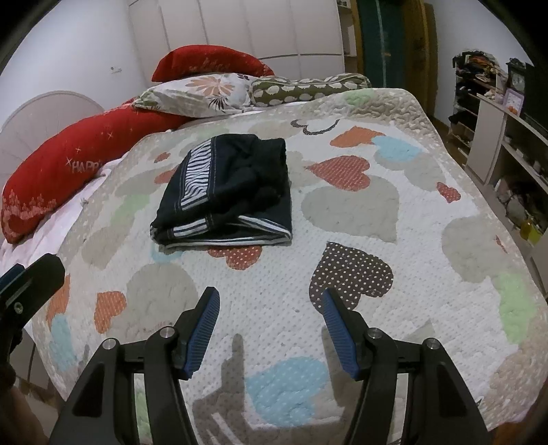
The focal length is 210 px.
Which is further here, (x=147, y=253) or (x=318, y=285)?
(x=147, y=253)

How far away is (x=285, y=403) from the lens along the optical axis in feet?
0.36

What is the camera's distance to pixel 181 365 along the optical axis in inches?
2.37

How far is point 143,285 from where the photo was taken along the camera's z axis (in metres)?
0.20

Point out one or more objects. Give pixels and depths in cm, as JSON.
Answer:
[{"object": "heart quilt", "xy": [360, 212], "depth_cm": 22.0}]

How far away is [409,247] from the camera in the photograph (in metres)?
0.18

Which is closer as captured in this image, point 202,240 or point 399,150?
point 202,240

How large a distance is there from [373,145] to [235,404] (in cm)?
39.5

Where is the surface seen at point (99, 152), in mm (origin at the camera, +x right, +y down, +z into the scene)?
(-585, -283, 501)

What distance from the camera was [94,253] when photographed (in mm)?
249

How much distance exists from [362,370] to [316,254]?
138mm

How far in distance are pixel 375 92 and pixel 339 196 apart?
38.1cm

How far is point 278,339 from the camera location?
14.5 cm

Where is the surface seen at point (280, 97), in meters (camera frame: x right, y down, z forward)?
(0.035, -0.451, 0.582)

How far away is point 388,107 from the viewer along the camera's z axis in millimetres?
374

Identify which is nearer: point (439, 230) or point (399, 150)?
point (439, 230)

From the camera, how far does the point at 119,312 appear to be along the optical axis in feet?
0.57

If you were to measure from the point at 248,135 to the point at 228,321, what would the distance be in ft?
0.68
